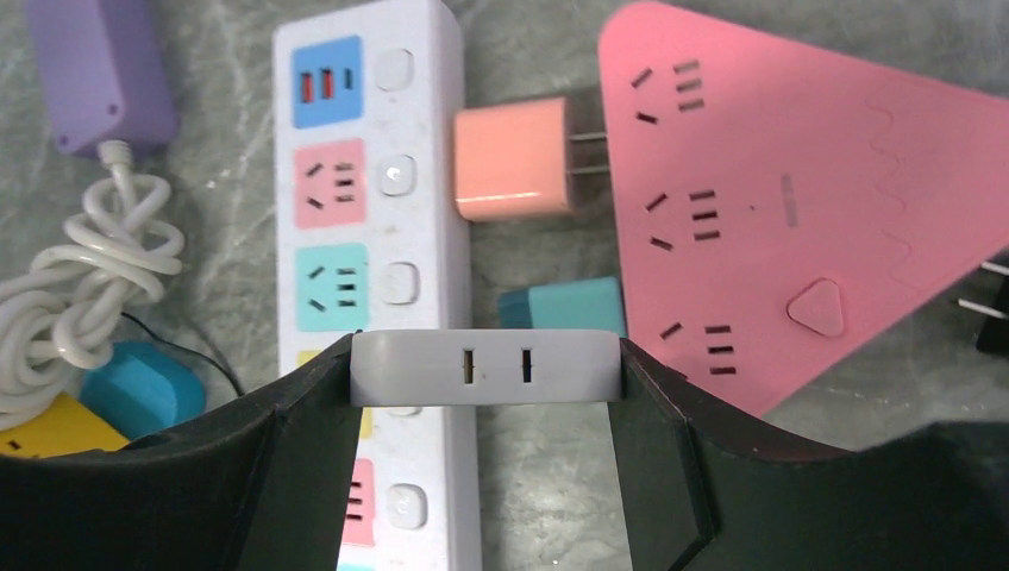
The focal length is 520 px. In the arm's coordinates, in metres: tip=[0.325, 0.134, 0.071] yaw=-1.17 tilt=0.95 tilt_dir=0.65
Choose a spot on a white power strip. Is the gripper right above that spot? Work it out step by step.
White power strip: pixel (373, 232)
Going straight down, the gripper lands at: (493, 347)
Offset right in the image ≈ -0.062 m
Offset up in the image ≈ 0.040 m
Image right, in the arm's axes = (cos(yaw), sin(yaw)) = (cos(-1.17), sin(-1.17)) = (0.390, -0.921)
Image up, in the arm's axes = (-sin(yaw), cos(yaw)) = (0.921, 0.390)
Move = offset right · image right + offset up · image up = -0.062 · (0.390, -0.921) + 0.040 · (0.921, 0.390) = (0.013, 0.073) m
New position = tip + move = (0.325, 0.134) + (0.013, 0.073) = (0.338, 0.207) m
Distance to move = √(0.013² + 0.073²) = 0.074 m
Lined up (within 0.02 m)? 0.074 ≥ 0.02, so no
